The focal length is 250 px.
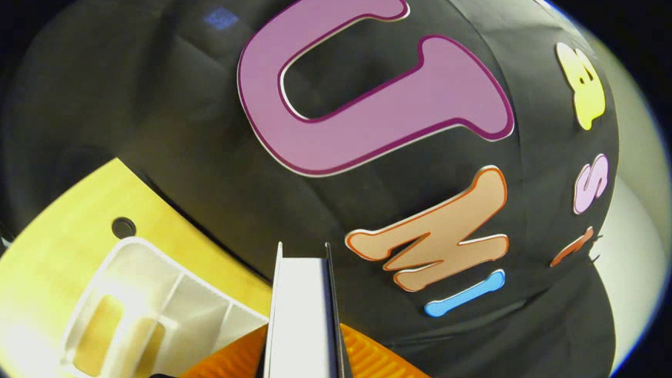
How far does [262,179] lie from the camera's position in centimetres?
38.5

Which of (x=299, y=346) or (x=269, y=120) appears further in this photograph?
(x=269, y=120)

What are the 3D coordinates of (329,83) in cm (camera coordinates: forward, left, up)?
(29.0, 0.5, 15.4)

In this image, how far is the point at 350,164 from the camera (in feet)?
0.859

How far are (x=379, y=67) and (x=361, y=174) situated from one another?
17.6 centimetres

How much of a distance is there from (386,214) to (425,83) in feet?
0.825

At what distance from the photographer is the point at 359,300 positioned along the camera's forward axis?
580mm

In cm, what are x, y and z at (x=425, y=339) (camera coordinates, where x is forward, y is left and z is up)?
(76.9, -38.8, -66.3)

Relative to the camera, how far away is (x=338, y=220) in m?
0.415

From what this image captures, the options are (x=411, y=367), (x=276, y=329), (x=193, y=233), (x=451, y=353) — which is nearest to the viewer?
(x=411, y=367)

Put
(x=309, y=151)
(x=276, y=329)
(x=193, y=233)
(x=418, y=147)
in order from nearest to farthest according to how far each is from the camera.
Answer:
(x=276, y=329) < (x=309, y=151) < (x=418, y=147) < (x=193, y=233)

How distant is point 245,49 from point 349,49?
13.8 cm

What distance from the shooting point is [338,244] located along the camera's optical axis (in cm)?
44.9

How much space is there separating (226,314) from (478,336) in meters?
1.080

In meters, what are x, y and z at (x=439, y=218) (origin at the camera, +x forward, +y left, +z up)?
(0.377, -0.171, -0.049)

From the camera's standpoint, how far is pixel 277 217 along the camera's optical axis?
42.9cm

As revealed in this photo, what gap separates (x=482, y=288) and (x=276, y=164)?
677 millimetres

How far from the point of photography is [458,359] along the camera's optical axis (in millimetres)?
720

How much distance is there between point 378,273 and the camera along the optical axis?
50.0cm

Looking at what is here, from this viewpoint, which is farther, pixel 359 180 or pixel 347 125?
pixel 359 180

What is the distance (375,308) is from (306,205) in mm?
431

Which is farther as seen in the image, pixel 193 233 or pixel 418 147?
pixel 193 233

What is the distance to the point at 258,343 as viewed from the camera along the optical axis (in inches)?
3.82
